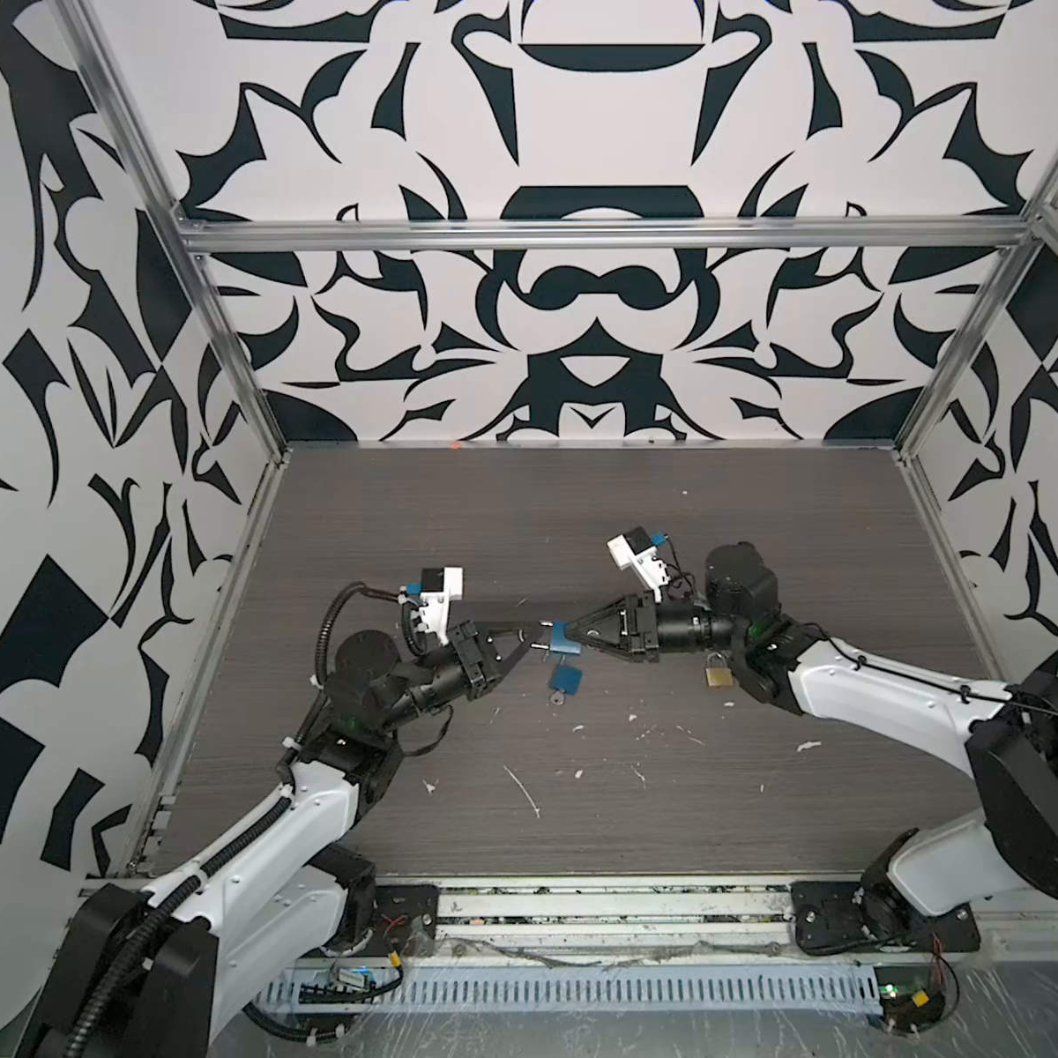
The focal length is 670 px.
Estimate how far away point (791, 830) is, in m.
0.825
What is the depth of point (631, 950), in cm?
74.8
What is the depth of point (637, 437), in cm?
127.7
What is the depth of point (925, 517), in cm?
119.9
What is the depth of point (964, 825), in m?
0.568
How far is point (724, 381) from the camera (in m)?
1.190
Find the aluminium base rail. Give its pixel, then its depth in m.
(479, 921), 0.766 m
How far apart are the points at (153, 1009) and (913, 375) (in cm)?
127.9
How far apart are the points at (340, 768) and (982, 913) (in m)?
0.738
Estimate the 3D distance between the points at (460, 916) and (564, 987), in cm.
13.7
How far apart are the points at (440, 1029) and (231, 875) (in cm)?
37.2
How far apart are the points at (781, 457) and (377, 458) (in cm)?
75.6
